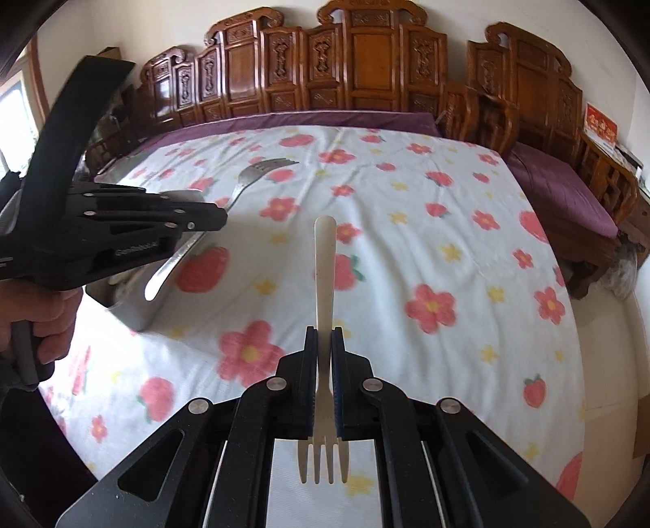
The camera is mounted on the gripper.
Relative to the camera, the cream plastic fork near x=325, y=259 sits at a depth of 15cm.
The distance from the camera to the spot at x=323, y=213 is 33cm.
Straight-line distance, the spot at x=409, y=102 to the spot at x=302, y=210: 100cm.
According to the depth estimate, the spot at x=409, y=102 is 91cm from the camera.
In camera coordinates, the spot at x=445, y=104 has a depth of 83cm.
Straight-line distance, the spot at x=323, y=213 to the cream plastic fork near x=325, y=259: 20cm.
